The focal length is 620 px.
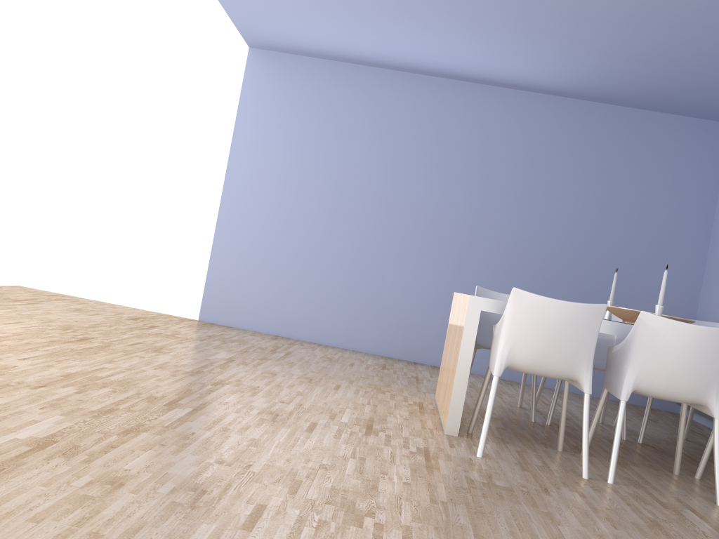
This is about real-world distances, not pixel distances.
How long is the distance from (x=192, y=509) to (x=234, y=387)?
164 cm

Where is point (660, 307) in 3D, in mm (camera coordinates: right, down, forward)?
(1540, 196, 3187)

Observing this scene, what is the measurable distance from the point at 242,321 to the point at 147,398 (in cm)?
320

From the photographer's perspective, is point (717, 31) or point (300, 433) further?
point (717, 31)

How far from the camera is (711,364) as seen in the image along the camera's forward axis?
9.28 ft

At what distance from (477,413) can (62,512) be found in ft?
7.21

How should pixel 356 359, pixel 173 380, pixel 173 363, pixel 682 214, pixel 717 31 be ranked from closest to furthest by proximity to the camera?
1. pixel 173 380
2. pixel 173 363
3. pixel 717 31
4. pixel 356 359
5. pixel 682 214

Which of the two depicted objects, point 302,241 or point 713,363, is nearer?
point 713,363

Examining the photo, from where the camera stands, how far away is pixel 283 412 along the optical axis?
9.84ft

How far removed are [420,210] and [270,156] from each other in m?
1.54

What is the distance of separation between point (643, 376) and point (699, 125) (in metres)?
3.83

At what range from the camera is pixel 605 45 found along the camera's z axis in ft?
15.0

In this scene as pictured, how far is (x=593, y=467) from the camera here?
303 centimetres

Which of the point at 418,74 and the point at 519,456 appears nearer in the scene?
the point at 519,456

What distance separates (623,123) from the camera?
5.78 m

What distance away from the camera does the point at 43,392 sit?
8.48ft

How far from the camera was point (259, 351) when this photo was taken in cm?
475

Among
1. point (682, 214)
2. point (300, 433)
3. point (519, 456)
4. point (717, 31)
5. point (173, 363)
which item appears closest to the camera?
point (300, 433)

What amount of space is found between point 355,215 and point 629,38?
107 inches

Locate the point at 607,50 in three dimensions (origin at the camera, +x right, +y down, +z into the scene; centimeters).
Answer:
(184, -163, 464)

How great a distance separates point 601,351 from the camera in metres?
4.29

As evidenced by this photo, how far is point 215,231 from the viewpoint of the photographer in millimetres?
6034

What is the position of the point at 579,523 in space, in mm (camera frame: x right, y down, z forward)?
(771, 891, 2181)
